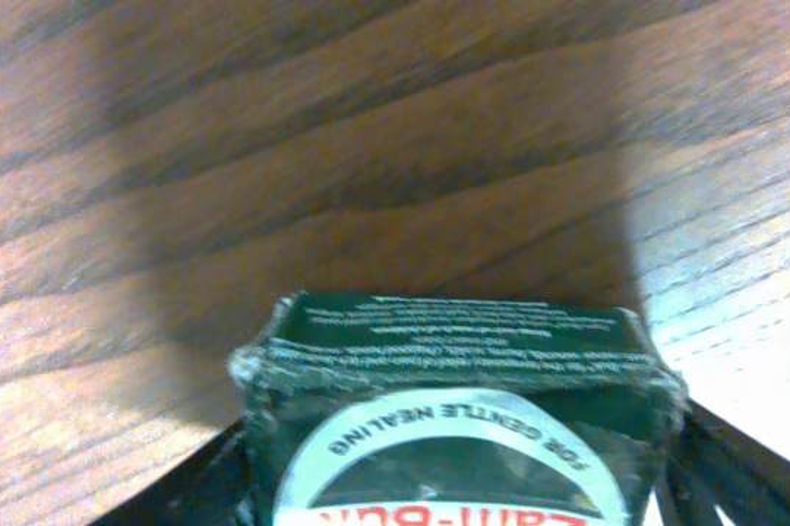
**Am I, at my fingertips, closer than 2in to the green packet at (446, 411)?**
yes

